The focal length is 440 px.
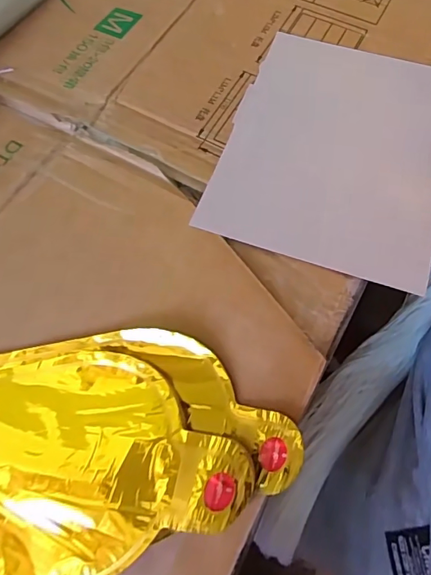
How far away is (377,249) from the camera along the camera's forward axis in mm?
282

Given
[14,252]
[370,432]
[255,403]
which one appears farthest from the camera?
[370,432]

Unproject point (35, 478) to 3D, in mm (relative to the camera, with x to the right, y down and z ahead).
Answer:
(-90, 93, 291)

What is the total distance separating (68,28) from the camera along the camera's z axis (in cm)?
39.3

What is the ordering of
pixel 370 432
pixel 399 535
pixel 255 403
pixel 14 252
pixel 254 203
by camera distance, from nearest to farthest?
pixel 255 403, pixel 254 203, pixel 14 252, pixel 399 535, pixel 370 432

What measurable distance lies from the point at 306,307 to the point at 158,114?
0.631 feet

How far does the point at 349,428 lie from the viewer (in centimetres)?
45.2

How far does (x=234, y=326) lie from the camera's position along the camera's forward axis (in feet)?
0.947

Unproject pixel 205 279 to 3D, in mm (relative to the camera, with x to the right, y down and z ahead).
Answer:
(-4, -10, 300)

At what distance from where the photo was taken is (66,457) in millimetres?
286

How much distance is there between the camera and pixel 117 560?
266 millimetres

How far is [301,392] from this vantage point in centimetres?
27.4

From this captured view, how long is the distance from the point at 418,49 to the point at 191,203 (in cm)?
23.6

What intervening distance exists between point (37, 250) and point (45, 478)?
136 millimetres

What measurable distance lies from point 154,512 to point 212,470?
0.034 metres

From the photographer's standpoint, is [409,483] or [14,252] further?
[409,483]

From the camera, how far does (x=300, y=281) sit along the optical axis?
0.961 feet

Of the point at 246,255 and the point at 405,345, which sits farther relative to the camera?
the point at 405,345

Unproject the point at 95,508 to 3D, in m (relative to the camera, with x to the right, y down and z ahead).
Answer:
(-0.055, 0.104, 0.275)

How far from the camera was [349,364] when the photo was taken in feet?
1.538

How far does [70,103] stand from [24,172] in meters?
0.068

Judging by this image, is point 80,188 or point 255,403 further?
point 80,188

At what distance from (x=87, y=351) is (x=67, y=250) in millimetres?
73
